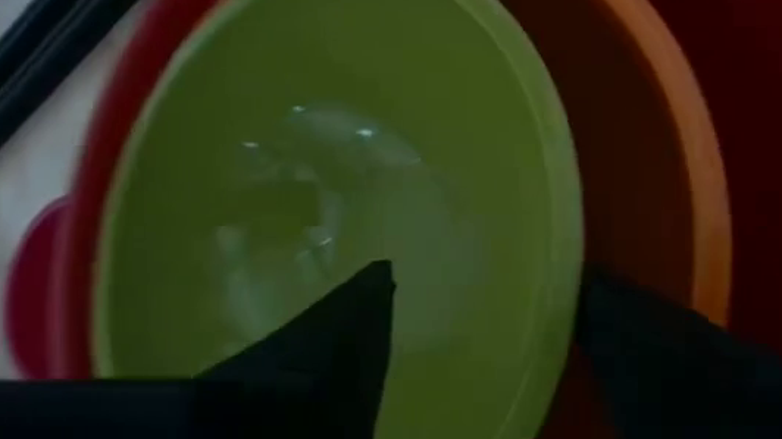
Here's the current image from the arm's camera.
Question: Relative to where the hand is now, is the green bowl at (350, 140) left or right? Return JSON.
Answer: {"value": "left"}

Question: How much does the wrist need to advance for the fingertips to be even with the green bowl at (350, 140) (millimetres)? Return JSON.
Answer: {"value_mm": 91}

